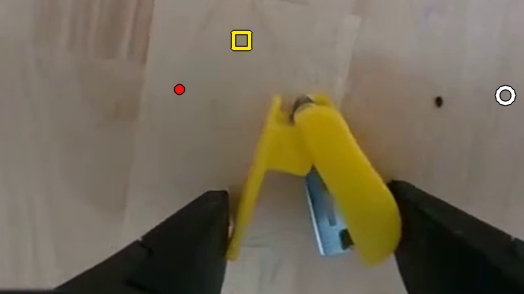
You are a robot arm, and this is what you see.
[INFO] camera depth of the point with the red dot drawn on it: 99 mm
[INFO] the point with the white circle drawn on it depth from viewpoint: 101 mm
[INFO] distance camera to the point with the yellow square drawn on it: 96 mm
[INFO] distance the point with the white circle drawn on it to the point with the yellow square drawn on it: 64 mm
